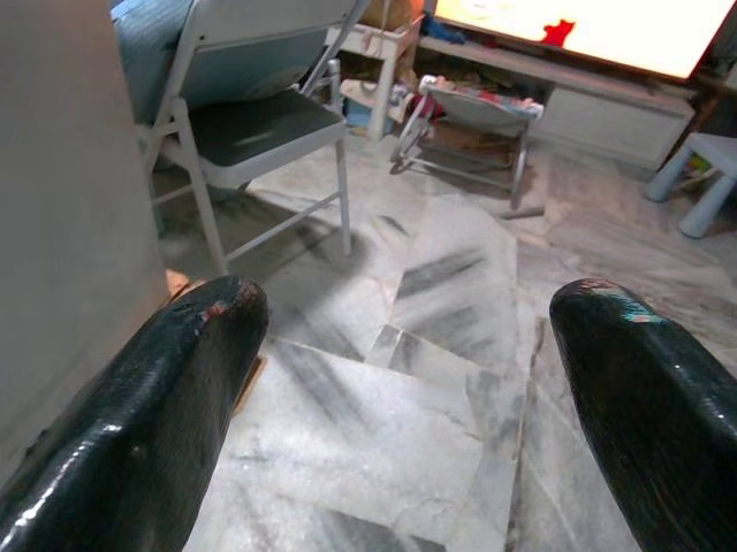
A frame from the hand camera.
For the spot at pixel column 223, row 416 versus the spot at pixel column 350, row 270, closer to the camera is the spot at pixel column 223, row 416.
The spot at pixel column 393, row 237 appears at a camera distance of 136 cm.
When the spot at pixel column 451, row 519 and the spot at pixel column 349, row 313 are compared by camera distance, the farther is the spot at pixel column 349, row 313.
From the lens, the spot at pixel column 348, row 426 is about 90 cm away.
